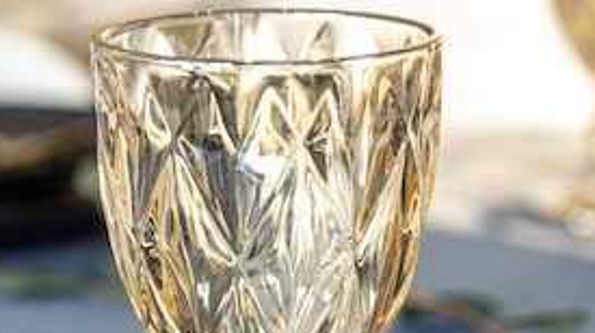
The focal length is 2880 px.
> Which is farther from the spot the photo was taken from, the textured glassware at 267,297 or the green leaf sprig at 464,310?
green leaf sprig
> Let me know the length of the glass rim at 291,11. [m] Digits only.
0.086
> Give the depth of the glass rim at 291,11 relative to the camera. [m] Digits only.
0.747
